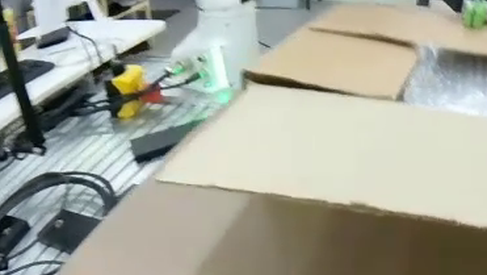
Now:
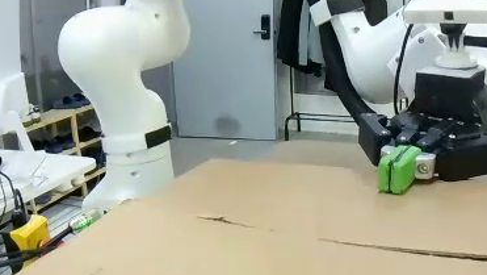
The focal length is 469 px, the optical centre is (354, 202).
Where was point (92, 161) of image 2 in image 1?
[161, 23]
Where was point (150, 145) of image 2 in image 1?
[243, 1]
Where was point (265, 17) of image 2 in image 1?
out of view
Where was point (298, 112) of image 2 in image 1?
out of view
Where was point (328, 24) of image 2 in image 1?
out of view
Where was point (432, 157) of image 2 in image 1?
out of view
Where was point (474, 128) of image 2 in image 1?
out of view
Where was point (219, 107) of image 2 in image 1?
out of view
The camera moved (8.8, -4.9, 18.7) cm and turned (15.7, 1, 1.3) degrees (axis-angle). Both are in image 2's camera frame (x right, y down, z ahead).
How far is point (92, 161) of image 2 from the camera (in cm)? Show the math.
In image 1: (161, 23)
Lens distortion: too large to triangulate
Depth by eye: about 99.8 cm
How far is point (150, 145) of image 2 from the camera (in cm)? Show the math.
In image 1: (243, 1)
Lens distortion: too large to triangulate
Depth by eye: about 68.1 cm
